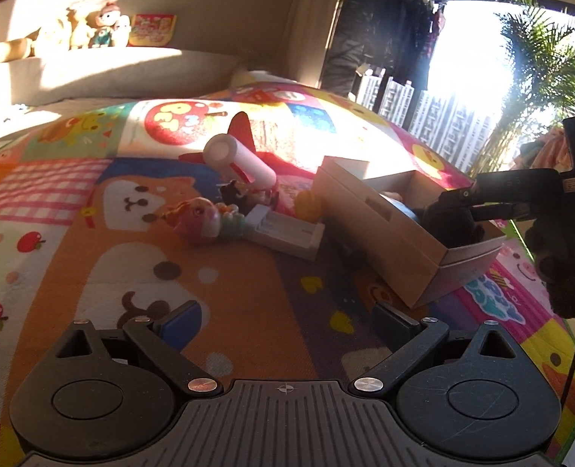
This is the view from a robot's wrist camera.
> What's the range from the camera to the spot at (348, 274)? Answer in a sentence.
It's 10.3 inches away.
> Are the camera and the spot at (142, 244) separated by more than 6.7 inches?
Yep.
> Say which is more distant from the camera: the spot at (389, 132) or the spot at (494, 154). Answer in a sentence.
The spot at (494, 154) is further away.
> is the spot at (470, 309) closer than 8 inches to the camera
Nope.
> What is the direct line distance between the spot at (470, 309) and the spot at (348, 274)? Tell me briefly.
Best guess: 6.1 inches.
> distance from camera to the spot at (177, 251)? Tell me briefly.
Depth: 9.1 inches.
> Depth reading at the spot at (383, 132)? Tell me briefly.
Maybe 24.6 inches.
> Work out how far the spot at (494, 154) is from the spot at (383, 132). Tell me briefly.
Somewhere around 62.2 inches.
